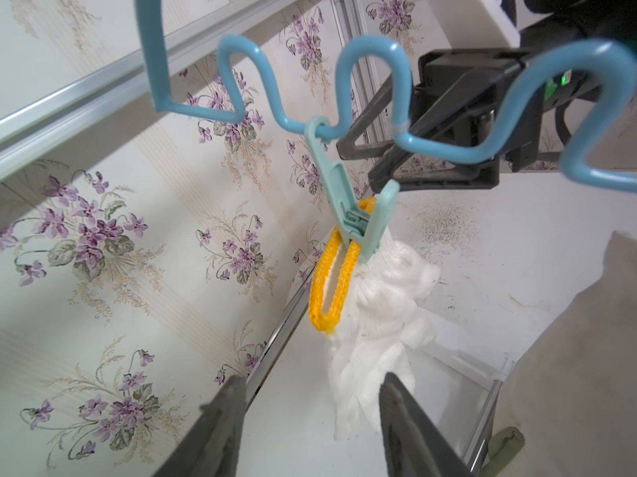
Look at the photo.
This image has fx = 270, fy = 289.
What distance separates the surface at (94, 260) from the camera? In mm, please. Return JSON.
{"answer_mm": 285}

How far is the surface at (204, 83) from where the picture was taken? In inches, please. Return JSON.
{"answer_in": 13.8}

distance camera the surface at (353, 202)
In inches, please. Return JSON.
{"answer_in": 6.2}

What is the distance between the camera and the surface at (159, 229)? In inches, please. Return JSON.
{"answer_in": 13.1}

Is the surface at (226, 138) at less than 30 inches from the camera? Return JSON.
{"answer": true}

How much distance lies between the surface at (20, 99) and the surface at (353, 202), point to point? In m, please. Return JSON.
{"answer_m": 0.306}

